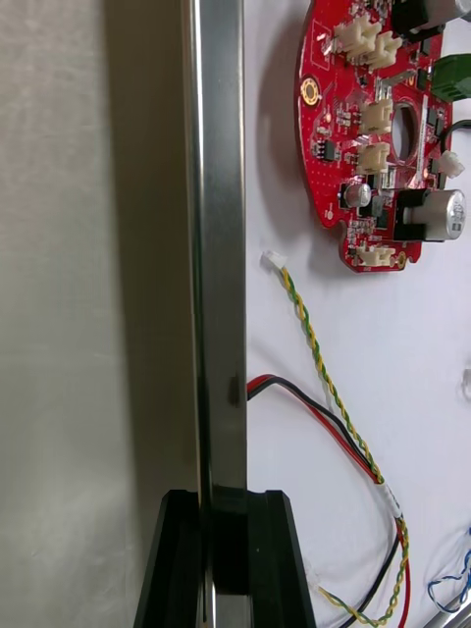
(1) Check whether the distance from the camera to the spot at column 434, row 537 exceeds 15 centimetres. True or false?
Solution: true
(2) Estimate the camera's range to the spot at column 438, row 560. Use cm. Leave out the unit.
Solution: 25.2
(3) depth from camera for the spot at column 455, row 533
Use cm. Leave out the unit.
Solution: 25.9
(4) how far apart the spot at column 434, row 537 and the spot at column 455, row 533
Use cm. Leave out the unit.
Solution: 3.1
